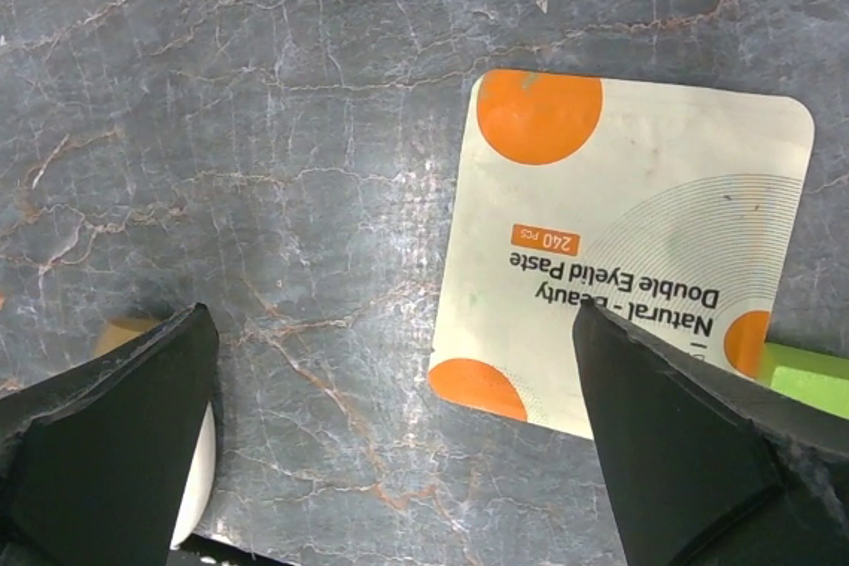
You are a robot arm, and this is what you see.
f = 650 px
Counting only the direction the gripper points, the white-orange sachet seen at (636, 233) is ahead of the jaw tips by 0.04 m.
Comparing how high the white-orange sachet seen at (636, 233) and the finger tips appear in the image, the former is higher.
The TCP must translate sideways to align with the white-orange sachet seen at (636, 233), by 0.07 m right.
